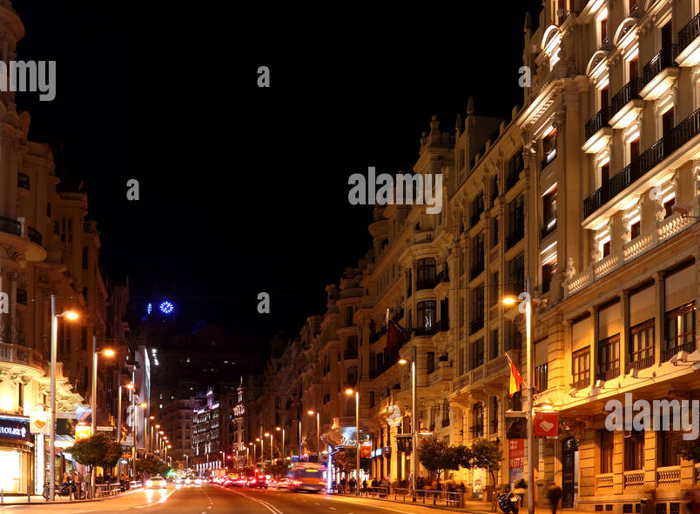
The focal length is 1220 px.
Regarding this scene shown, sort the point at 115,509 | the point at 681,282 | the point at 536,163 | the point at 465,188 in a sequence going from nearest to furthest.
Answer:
the point at 681,282 → the point at 115,509 → the point at 536,163 → the point at 465,188

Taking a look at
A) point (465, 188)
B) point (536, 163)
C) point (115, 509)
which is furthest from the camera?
point (465, 188)

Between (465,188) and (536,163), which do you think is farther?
(465,188)

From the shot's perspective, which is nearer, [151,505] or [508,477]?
[151,505]

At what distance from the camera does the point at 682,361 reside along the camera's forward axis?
38961 millimetres

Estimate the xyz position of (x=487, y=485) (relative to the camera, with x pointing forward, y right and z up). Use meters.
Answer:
(69.92, 7.84, -13.06)

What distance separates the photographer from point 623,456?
48525 millimetres

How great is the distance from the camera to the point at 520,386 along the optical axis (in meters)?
53.1

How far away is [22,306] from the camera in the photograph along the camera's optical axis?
75371mm

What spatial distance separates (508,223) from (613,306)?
18.1m

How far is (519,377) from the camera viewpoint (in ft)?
173

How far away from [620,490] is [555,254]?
12697 millimetres

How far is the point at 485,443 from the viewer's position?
60.6m

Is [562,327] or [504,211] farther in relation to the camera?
[504,211]

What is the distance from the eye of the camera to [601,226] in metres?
52.2

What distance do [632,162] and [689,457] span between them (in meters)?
16.7

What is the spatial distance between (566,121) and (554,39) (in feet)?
15.5

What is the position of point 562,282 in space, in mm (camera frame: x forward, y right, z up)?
(55062, 9586, -1142)

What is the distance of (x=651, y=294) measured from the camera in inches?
1757

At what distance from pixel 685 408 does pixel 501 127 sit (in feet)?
95.5

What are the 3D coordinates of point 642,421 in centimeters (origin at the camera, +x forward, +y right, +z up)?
(4595, 1105, -621)

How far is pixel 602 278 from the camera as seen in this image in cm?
4860

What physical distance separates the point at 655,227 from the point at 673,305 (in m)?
3.32
